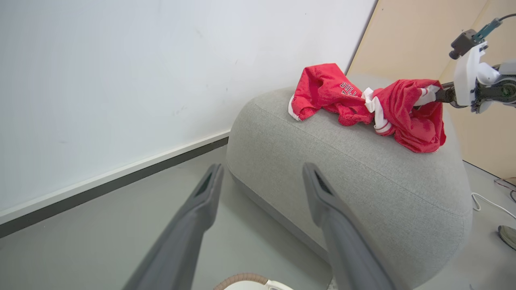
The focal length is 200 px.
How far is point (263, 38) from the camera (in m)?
0.724
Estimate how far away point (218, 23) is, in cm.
55.5
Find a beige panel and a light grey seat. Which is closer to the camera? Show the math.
Beige panel: at (407, 36), depth ≈ 128.0 cm
Light grey seat: at (346, 173), depth ≈ 38.4 cm
Comparison: 38.4 < 128.0
Closer to the camera: light grey seat
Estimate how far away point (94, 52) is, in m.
0.381
